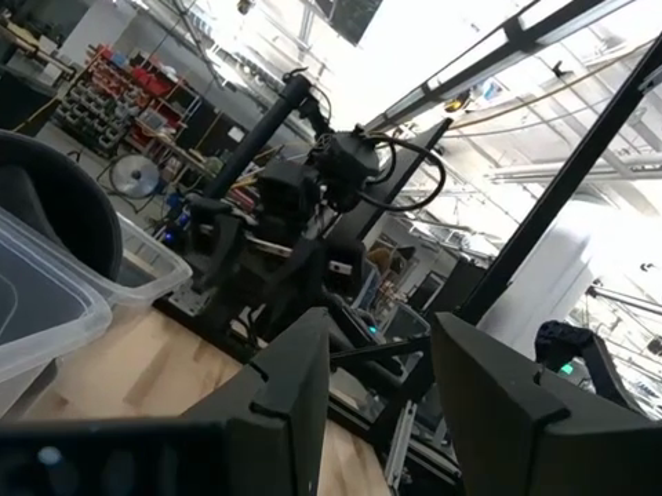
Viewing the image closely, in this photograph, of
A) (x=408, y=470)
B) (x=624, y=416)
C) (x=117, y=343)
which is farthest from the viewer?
(x=408, y=470)

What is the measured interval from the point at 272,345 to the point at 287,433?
1.05 inches

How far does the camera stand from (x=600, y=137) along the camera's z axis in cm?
71.4

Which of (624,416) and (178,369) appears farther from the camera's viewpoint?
(178,369)

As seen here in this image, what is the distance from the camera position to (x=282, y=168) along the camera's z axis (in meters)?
0.456

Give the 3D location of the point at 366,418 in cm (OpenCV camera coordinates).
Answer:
(5.8, 28.1, 73.2)

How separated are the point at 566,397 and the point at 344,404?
70.3 centimetres

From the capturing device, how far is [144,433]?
0.119 feet

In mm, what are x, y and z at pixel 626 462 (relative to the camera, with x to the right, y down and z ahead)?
(30, 22, 44)

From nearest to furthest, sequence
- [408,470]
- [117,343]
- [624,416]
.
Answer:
[624,416] < [117,343] < [408,470]

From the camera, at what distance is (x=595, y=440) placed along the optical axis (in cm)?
4.9

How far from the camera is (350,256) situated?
18.15 inches

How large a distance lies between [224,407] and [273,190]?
0.405 metres

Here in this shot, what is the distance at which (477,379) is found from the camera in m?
0.078

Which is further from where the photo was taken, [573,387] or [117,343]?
[117,343]

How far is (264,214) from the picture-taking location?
47.1cm

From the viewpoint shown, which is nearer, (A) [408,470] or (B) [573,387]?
(B) [573,387]

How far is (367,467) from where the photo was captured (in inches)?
24.28

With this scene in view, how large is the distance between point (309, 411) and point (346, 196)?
421mm

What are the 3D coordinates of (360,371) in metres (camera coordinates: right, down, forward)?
(0.057, 0.236, 0.851)

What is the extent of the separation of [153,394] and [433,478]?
0.480m

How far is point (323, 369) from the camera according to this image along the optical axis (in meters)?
0.087

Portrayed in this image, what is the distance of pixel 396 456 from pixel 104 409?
430mm
